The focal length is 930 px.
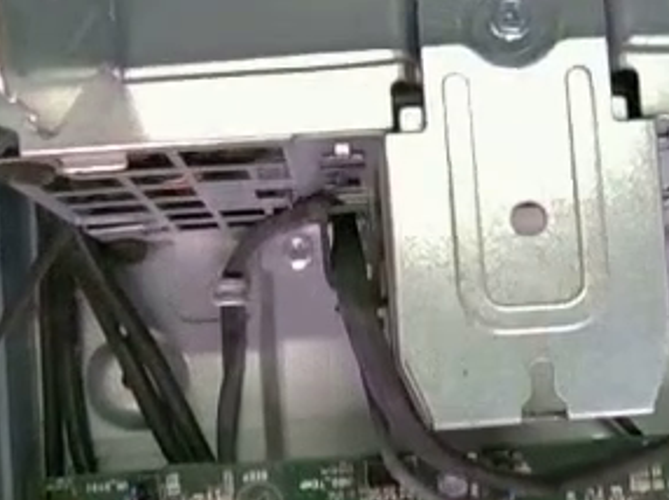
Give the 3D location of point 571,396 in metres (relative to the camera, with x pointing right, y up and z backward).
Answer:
(0.041, -0.025, -0.159)

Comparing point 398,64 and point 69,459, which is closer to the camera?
point 398,64

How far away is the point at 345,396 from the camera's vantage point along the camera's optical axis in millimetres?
254

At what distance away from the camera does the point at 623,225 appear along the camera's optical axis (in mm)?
163

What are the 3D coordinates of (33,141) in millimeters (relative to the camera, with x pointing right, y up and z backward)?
(-53, 19, -168)

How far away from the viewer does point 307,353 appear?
256mm

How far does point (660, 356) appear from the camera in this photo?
159 millimetres

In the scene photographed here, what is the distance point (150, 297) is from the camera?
0.263 metres

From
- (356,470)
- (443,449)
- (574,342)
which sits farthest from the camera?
(356,470)

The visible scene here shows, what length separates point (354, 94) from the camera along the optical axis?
17.0 centimetres

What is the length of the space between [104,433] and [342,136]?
130 mm

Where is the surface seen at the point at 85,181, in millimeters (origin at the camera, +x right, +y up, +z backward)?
(-51, 14, -193)

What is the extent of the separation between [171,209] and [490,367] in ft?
0.321

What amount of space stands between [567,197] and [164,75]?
0.074 m

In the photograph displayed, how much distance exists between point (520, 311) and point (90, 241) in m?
0.129

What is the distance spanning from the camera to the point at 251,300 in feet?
0.850

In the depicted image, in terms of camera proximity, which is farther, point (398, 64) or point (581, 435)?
point (581, 435)

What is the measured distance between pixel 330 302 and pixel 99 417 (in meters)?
0.072

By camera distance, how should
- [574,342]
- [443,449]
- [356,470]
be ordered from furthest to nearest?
[356,470]
[443,449]
[574,342]

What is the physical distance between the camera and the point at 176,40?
0.169 metres

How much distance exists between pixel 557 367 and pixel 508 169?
36 millimetres

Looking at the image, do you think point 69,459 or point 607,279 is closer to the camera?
point 607,279

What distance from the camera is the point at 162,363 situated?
24.9cm
